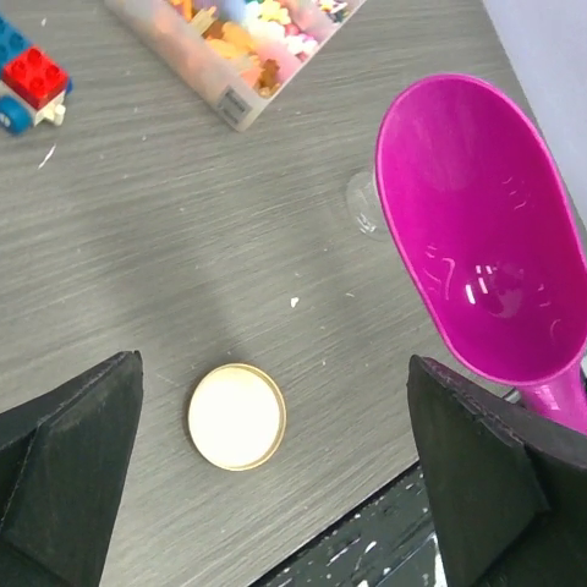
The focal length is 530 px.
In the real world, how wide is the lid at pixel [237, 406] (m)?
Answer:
0.085 m
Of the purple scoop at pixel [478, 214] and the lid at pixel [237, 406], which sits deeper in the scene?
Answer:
The lid
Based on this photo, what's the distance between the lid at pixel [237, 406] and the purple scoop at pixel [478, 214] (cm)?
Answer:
29.7 cm
